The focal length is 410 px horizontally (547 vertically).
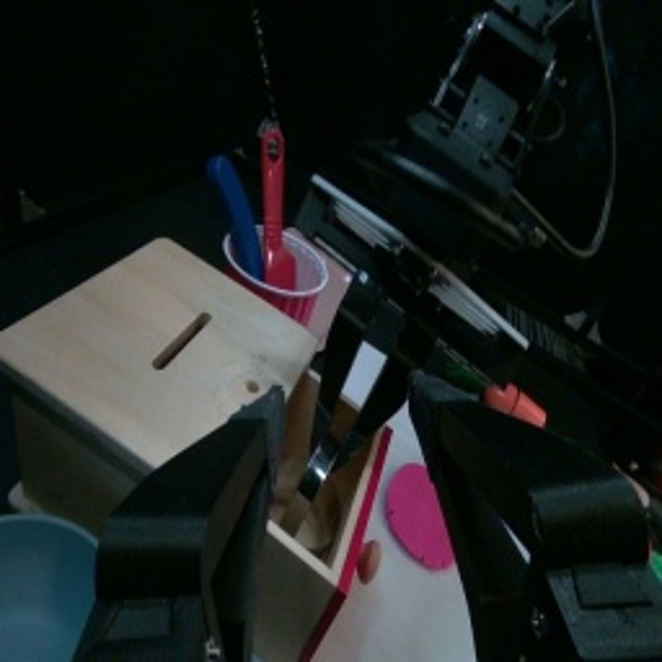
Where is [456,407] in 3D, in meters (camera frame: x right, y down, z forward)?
(0.034, 0.015, 0.111)

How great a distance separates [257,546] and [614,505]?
84 millimetres

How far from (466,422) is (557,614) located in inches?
1.60

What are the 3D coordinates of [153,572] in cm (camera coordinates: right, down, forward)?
(-3.1, 3.1, 7.0)

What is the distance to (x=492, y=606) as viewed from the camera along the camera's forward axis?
10.0 centimetres

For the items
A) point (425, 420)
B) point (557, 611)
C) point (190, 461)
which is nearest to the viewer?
point (557, 611)

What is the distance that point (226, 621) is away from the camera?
0.099 metres

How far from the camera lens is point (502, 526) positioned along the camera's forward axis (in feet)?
0.359

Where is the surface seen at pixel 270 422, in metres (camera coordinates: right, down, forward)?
(-0.019, 0.020, 0.122)

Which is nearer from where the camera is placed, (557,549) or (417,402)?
(557,549)

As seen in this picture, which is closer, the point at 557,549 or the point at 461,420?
the point at 557,549

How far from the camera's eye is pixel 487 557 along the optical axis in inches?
4.16

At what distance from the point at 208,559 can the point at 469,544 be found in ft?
0.228

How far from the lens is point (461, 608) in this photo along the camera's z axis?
339 mm

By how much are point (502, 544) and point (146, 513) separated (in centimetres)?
8.8

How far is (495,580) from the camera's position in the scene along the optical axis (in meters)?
0.102

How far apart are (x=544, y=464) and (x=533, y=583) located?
0.018 meters

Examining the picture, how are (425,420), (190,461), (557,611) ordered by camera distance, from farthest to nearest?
(425,420)
(190,461)
(557,611)

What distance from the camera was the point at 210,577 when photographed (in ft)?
0.251

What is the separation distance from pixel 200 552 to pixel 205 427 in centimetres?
18.5

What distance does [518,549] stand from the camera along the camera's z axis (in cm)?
10.8

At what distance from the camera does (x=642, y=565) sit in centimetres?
7.1

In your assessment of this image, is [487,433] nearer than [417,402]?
Yes
